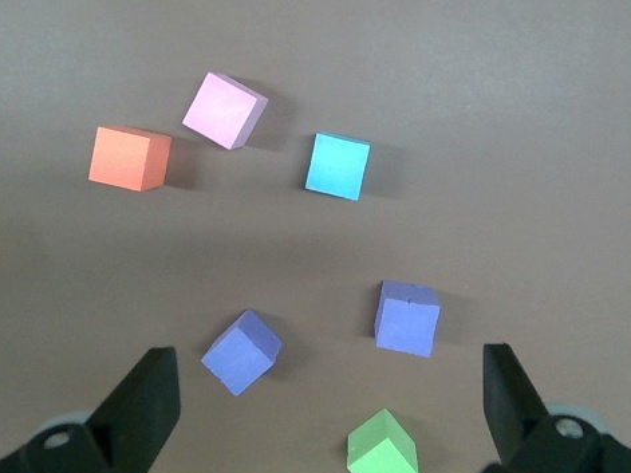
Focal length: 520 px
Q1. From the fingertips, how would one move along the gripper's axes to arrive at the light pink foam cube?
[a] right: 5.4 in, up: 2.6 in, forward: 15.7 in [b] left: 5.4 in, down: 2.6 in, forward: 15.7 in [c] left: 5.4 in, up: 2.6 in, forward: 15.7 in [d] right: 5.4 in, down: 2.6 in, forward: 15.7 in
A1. c

